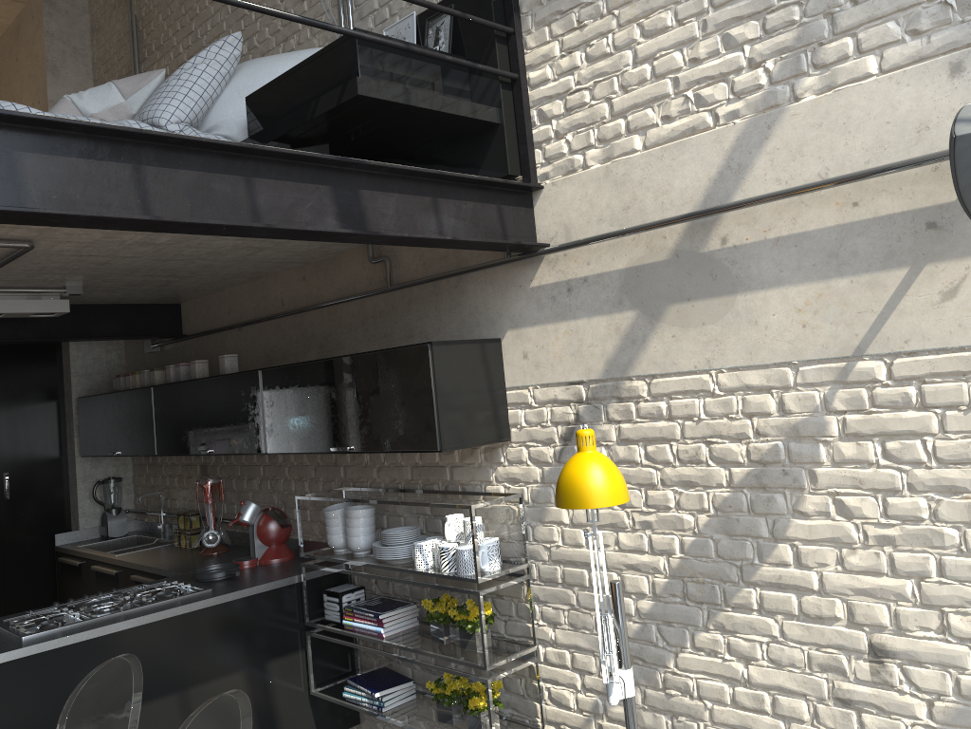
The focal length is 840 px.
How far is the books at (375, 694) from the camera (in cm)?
379.1
